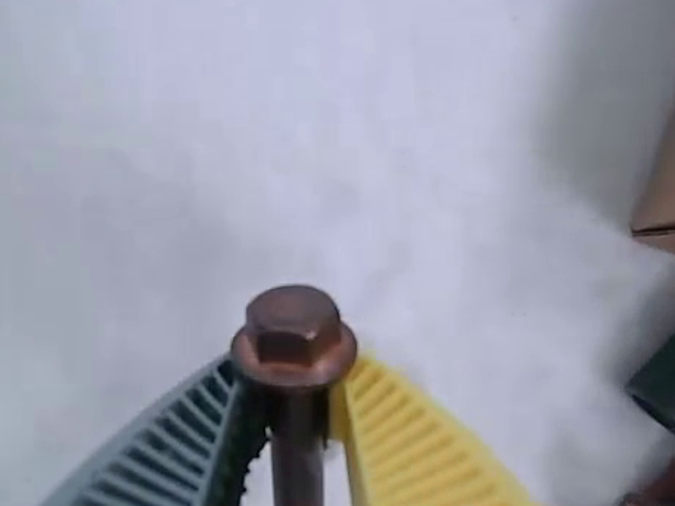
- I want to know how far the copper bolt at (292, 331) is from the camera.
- 0.11 meters.
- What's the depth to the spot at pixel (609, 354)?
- 0.18 meters.
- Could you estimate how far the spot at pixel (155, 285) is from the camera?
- 0.18 meters.
